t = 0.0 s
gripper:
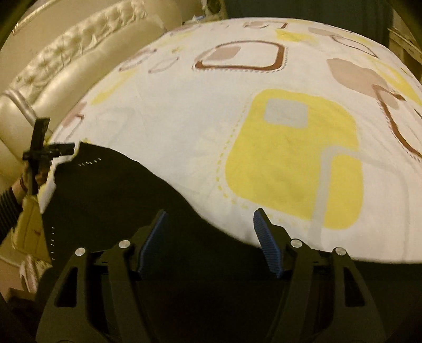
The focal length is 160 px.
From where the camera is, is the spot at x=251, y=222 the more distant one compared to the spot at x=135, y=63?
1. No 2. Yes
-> 1.
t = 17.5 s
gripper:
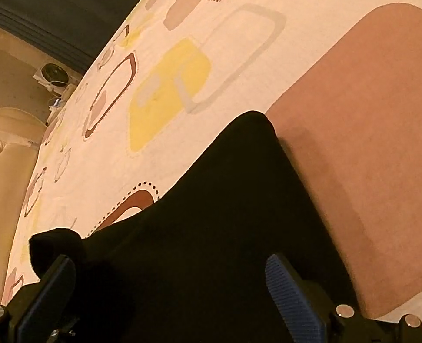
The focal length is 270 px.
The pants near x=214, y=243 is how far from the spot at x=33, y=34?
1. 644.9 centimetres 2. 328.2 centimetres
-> 2.
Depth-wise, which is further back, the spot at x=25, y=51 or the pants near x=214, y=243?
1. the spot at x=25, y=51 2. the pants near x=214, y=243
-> 1.
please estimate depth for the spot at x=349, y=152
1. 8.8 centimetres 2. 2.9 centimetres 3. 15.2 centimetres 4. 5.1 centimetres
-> 3.
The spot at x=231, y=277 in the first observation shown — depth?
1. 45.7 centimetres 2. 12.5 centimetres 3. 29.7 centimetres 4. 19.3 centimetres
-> 2.
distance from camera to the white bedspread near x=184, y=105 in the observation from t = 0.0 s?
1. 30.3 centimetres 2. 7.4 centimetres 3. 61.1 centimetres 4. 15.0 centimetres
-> 1.
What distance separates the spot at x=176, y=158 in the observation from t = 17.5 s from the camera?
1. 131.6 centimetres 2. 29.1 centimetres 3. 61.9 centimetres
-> 2.
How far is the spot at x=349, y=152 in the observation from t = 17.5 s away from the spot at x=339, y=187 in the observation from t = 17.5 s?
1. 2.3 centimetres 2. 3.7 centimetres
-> 1.
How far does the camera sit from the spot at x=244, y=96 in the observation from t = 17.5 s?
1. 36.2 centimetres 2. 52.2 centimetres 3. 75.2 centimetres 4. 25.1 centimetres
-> 4.
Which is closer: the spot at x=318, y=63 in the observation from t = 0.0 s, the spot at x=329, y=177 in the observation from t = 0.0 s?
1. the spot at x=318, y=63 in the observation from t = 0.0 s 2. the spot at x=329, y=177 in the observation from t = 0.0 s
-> 2.
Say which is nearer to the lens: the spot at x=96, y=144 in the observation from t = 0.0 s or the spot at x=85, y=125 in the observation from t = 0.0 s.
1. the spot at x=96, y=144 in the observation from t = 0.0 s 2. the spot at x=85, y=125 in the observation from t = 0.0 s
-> 1.
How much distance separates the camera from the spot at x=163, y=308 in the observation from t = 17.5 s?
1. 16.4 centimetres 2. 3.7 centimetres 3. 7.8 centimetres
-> 1.
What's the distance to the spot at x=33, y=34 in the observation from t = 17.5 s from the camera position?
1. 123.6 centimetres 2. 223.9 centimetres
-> 2.
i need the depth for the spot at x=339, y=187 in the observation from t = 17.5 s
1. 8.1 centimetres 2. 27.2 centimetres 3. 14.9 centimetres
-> 3.
